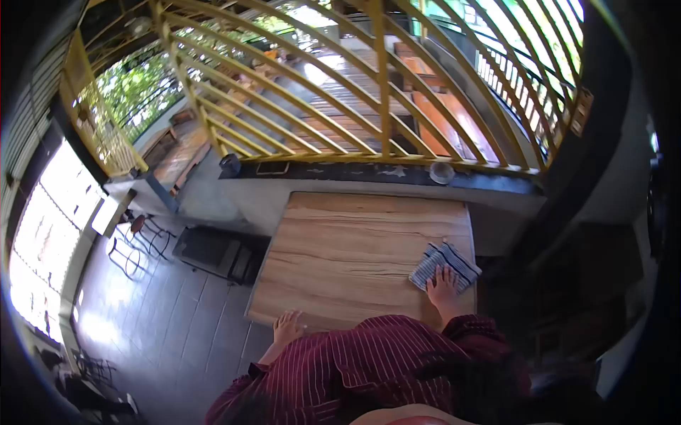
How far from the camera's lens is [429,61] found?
0.564m

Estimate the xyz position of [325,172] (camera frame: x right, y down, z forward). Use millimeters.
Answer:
(-34, -166, 988)

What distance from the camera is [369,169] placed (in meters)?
0.933

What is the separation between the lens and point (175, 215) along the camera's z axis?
181.3 centimetres

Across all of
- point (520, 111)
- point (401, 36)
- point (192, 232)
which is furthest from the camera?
point (192, 232)

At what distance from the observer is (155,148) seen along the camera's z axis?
2802 mm

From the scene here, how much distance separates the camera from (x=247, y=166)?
1.102 m

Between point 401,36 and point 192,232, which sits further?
point 192,232

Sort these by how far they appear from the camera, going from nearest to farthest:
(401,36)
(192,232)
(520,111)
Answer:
(401,36) < (520,111) < (192,232)

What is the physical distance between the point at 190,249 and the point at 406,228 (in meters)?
2.008

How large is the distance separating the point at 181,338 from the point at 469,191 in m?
2.308

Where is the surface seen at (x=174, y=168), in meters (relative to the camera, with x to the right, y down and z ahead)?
(-1.916, -0.489, 2.096)

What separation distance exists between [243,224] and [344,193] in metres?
0.860

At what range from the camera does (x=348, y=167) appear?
96.6 cm

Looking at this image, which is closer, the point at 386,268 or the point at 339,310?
the point at 339,310

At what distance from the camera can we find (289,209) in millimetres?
977

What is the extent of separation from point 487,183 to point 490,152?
1.468 ft

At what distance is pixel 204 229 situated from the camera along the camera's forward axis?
1685mm

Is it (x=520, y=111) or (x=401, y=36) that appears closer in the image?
(x=401, y=36)

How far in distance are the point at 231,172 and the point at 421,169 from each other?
0.951m

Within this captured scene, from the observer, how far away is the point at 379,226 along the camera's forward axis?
852 mm

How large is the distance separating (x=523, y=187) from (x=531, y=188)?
64 mm

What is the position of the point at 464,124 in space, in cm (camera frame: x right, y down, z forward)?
(115.3, -73.8, 154.4)
